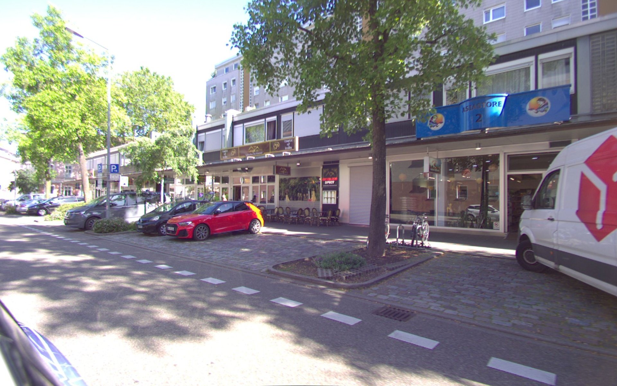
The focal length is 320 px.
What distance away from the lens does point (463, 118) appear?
10.8 meters

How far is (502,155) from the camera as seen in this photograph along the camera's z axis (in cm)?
1328

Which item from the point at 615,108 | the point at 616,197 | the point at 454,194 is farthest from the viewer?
the point at 454,194

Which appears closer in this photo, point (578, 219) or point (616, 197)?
point (616, 197)

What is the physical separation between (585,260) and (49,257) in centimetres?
1152

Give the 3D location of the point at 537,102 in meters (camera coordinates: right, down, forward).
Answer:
(7.06, -2.62, 9.69)

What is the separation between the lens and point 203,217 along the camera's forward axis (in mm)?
11950

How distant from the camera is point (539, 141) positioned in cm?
1135

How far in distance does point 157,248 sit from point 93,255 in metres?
1.88

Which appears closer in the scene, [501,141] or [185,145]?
[501,141]

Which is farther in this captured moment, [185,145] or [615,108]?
[185,145]

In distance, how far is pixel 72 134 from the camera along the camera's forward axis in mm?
21951

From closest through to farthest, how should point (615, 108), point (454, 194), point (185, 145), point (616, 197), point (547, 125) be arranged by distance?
point (616, 197), point (547, 125), point (615, 108), point (454, 194), point (185, 145)

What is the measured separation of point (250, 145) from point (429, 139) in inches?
405

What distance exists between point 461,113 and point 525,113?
1.85 meters

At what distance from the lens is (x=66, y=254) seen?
9.03 meters

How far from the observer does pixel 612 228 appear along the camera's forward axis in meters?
4.25

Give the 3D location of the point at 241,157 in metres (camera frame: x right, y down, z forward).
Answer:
(-3.72, -2.01, 19.18)

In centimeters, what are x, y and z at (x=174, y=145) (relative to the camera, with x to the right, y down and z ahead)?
(-636, -222, 1571)

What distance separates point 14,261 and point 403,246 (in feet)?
33.3

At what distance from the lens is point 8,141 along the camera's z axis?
3241 cm

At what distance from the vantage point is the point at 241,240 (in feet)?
38.8

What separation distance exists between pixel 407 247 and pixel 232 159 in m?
13.2
